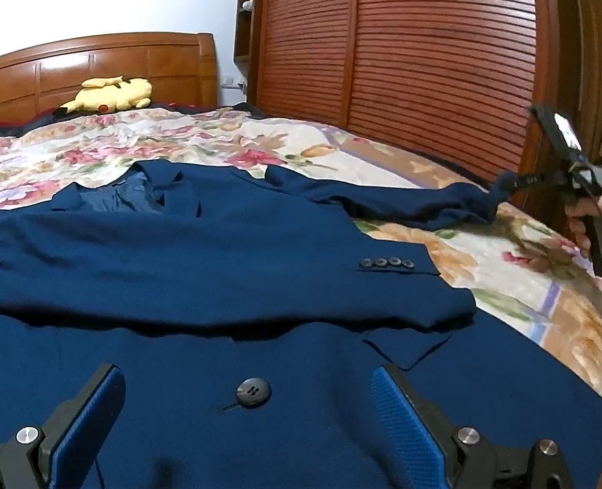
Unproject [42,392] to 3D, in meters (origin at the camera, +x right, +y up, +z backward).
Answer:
(-0.145, -0.082, -0.126)

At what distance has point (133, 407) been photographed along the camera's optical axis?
13.7 centimetres

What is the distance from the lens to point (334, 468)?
12.1 centimetres

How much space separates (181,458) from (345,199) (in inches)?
13.87

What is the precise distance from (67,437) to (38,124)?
1546 mm

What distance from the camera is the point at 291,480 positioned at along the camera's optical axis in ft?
0.371

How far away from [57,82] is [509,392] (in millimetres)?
1881

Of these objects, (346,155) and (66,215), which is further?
(346,155)

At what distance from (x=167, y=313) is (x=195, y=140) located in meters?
0.735

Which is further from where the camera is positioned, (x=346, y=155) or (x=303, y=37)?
(x=303, y=37)

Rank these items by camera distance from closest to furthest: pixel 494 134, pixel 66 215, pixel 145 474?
pixel 145 474 → pixel 66 215 → pixel 494 134

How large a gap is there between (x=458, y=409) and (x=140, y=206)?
1.280ft

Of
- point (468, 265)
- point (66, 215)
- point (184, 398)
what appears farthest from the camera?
point (468, 265)

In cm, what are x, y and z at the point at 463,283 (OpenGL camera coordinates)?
(17.8, -3.7, -31.9)

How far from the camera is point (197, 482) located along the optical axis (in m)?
0.107

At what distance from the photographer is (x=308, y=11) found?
42.97 inches

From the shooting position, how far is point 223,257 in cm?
28.8

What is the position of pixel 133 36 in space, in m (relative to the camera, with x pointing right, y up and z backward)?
(-0.819, 1.158, -1.304)

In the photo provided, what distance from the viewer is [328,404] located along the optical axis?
155mm

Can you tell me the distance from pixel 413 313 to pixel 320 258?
0.336 ft

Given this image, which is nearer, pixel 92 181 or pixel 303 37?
pixel 92 181

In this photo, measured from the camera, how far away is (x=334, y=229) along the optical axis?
0.352m

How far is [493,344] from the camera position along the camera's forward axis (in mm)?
219
